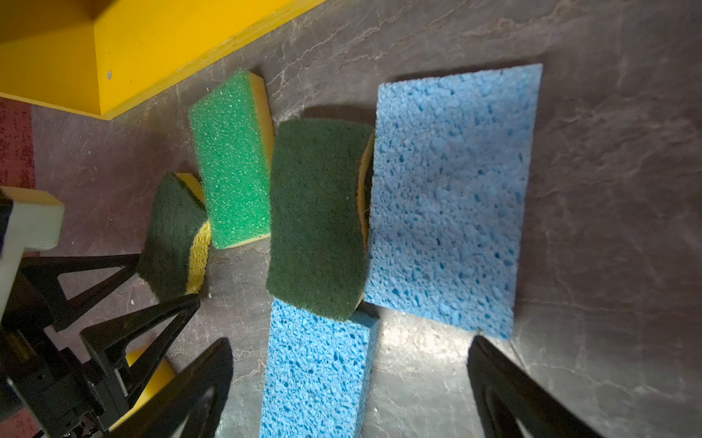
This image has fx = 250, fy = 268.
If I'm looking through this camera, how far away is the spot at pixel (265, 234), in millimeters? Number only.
199

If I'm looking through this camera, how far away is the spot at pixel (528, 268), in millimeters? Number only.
123

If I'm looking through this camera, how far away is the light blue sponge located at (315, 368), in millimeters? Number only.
164

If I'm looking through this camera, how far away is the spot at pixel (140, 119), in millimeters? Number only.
282

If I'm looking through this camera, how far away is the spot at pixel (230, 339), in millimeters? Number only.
225

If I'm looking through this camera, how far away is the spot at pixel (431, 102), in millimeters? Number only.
128

